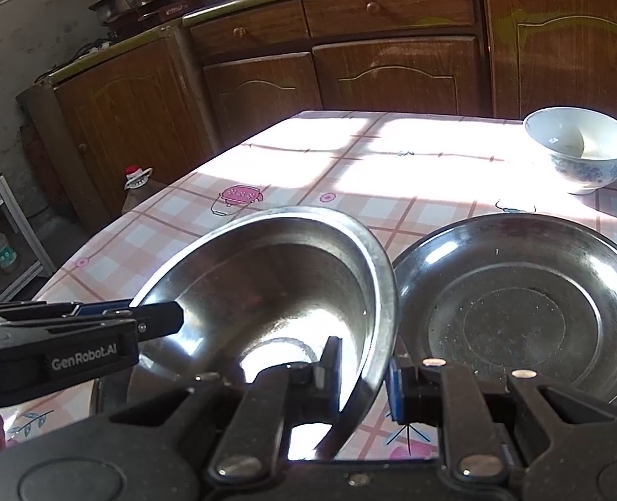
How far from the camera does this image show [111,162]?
3.691 ft

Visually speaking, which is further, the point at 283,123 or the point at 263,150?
the point at 283,123

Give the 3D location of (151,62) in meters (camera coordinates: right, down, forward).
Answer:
(-0.447, -0.511, 1.007)

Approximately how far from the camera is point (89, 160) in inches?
43.59

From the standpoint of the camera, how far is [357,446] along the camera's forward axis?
248 mm

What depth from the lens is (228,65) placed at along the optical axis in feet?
3.266

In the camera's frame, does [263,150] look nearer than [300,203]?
No

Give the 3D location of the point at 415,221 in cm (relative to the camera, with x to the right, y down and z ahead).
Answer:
(10.9, -3.0, 41.2)

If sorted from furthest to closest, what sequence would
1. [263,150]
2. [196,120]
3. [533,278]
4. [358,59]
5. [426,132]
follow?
1. [196,120]
2. [358,59]
3. [263,150]
4. [426,132]
5. [533,278]

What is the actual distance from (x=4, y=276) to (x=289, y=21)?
1257mm

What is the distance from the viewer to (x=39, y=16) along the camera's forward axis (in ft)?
4.869

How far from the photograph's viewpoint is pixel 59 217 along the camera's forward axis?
1.765 metres

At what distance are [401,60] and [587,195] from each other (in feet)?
1.712

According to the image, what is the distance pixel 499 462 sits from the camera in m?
0.051

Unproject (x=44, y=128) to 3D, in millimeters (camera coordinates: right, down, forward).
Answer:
(-957, -423, 1211)

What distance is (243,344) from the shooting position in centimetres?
19.7

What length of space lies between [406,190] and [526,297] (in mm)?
206

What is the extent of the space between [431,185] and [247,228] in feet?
1.026

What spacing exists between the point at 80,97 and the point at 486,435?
4.140ft

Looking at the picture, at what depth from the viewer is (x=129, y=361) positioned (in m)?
0.162

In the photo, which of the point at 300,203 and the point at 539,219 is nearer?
the point at 539,219

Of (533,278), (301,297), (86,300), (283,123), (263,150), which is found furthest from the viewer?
(283,123)

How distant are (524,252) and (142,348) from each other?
30.2 centimetres
